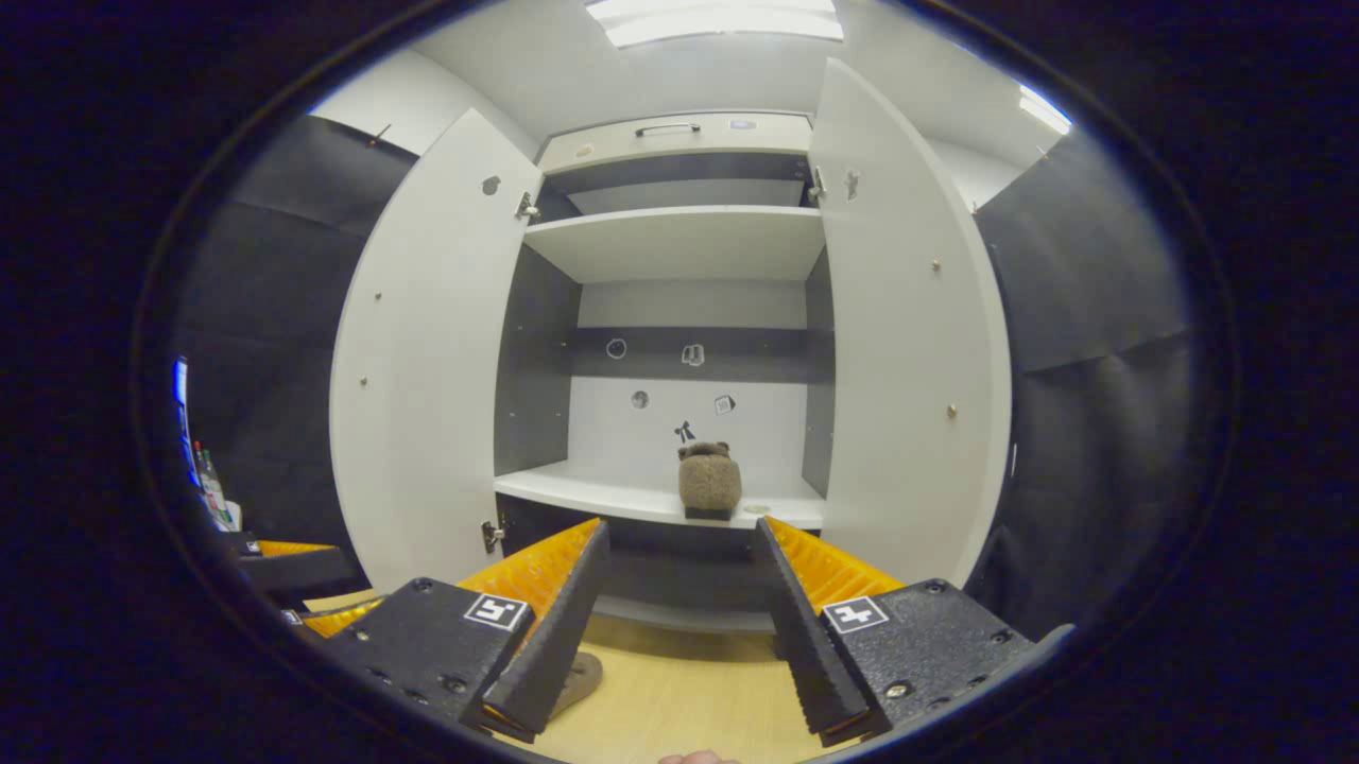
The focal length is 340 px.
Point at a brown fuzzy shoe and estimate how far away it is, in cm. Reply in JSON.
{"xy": [710, 482], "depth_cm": 33.5}
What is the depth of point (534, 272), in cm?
52.0
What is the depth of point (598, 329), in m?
0.70
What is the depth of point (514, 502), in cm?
46.8
